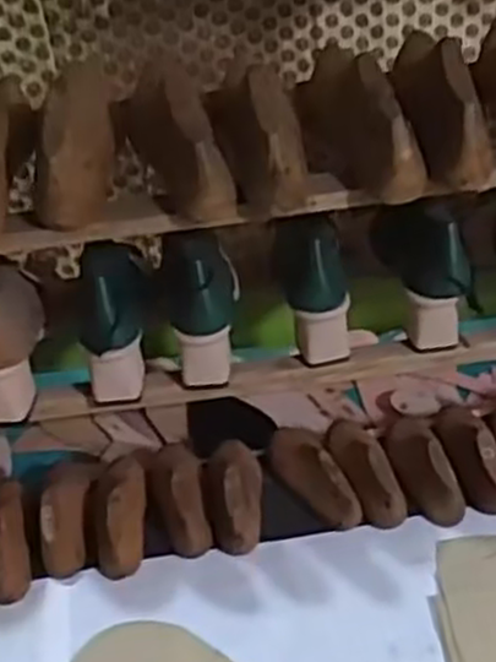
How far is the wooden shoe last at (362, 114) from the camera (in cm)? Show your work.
Edge pixels: (328, 45), (401, 203)
Real size ≈ 15.4 cm
Size in pixels = √((401 − 328)² + (203 − 45)²) = 174 px
Focal length ≈ 910 px
Distance = focal length × real size ÷ size in pixels = 910 × 15.4 ÷ 174 = 80.5 cm
